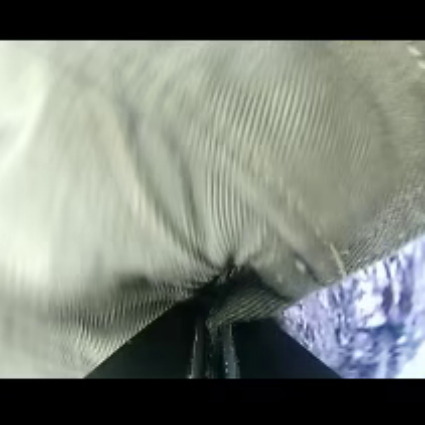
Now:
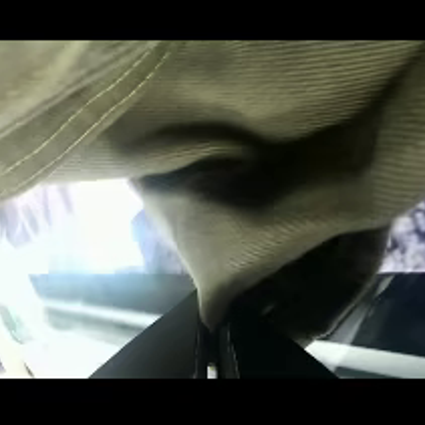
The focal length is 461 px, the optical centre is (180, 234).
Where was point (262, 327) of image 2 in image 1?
on the gripper
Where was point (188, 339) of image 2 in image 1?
on the gripper
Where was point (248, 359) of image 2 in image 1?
on the gripper
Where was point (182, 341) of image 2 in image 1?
on the gripper
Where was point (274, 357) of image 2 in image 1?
on the gripper
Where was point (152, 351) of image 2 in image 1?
on the gripper
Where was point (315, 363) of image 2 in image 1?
on the gripper
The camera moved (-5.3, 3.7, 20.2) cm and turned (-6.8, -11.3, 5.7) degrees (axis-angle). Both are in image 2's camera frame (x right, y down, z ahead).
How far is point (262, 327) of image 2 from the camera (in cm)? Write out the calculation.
In image 1: it moves with the camera, so can't triangulate
Estimated depth ≈ 12.8 cm
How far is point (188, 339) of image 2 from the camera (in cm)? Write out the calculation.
In image 1: it moves with the camera, so can't triangulate
Estimated depth ≈ 12.0 cm
